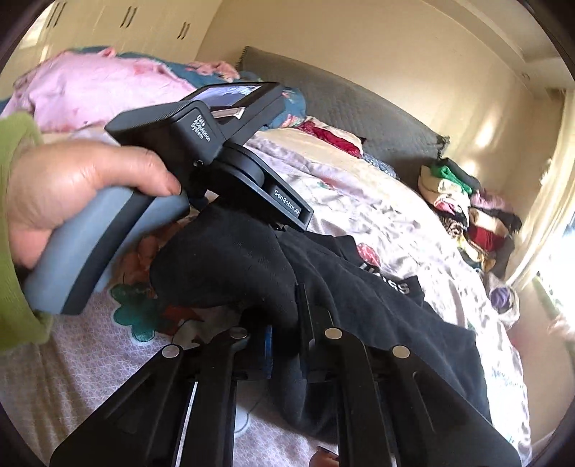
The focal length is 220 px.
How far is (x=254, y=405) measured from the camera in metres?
0.110

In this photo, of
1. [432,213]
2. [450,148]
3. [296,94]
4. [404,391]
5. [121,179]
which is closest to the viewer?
[404,391]

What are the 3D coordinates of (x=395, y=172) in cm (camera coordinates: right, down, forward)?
(95.5, -54.9, 169.5)

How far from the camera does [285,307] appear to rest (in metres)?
0.092

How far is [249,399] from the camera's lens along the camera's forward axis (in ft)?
0.366

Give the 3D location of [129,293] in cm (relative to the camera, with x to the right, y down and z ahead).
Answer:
(-11.5, 4.3, 12.8)

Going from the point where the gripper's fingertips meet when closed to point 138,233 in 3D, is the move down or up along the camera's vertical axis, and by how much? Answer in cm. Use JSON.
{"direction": "up", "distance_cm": 3.8}

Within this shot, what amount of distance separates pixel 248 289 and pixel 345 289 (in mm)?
137

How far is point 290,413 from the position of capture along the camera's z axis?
0.101 m

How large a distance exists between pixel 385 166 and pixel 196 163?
1819mm

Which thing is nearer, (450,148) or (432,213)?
(432,213)

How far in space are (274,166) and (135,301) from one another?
0.402m

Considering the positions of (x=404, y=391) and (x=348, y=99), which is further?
(x=348, y=99)

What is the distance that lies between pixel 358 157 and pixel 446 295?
1328 millimetres

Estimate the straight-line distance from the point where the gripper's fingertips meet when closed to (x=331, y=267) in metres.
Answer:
0.099

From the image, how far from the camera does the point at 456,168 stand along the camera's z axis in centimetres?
123.4

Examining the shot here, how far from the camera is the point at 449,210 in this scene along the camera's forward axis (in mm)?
1241

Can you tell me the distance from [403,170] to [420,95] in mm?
867

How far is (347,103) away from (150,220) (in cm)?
199.1

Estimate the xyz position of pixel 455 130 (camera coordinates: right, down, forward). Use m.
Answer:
(1.719, -1.071, 1.547)

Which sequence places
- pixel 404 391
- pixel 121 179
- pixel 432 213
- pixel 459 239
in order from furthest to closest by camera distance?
pixel 459 239 → pixel 432 213 → pixel 121 179 → pixel 404 391

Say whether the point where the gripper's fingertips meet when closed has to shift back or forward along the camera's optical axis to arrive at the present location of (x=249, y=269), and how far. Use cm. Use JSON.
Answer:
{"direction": "back", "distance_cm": 3.6}

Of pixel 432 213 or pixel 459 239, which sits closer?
pixel 432 213

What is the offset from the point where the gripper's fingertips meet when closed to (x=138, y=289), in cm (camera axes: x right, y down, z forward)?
(-11.0, 0.3, 0.5)

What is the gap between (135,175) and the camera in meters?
0.091

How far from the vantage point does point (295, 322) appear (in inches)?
3.61

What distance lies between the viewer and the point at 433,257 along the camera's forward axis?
472mm
